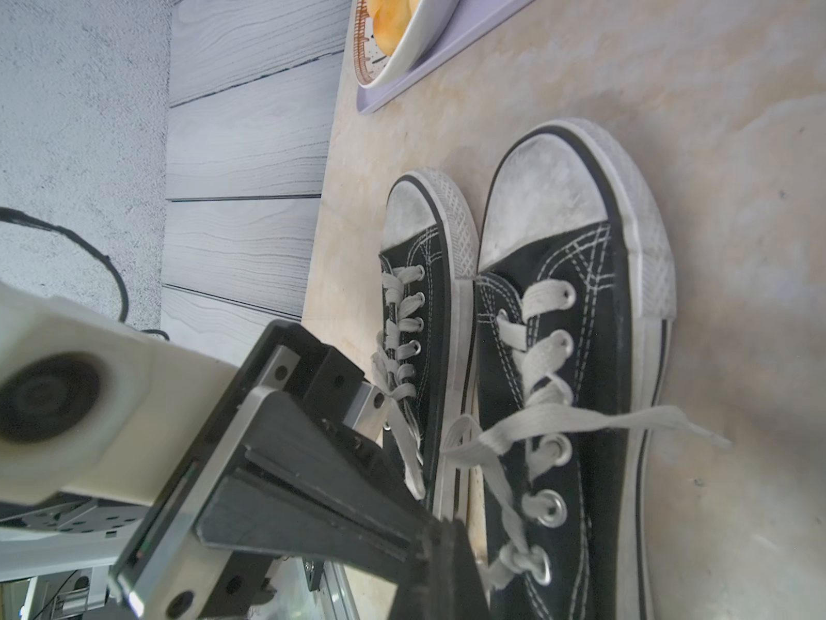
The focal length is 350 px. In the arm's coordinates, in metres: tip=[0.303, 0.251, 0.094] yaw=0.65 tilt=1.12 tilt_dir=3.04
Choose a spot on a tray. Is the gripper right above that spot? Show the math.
Tray: pixel (475, 24)
Going straight down, the gripper lands at: (518, 505)
Error right in the picture ≈ -0.061 m
Error up in the picture ≈ 0.261 m
Picture right, in the arm's axes = (cos(yaw), sin(yaw)) = (cos(0.65), sin(0.65)) = (0.796, 0.605)
Picture up, in the arm's axes = (-sin(yaw), cos(yaw)) = (-0.605, 0.796)
Move = error right × picture right + error up × picture up = -0.061 × (0.796, 0.605) + 0.261 × (-0.605, 0.796) = (-0.206, 0.171) m
Target = tip + move = (0.303, 0.251) + (-0.206, 0.171) = (0.097, 0.422) m
Distance to move = √((-0.206)² + 0.171²) = 0.268 m
Lined up (within 0.02 m)? 0.268 ≥ 0.02, so no
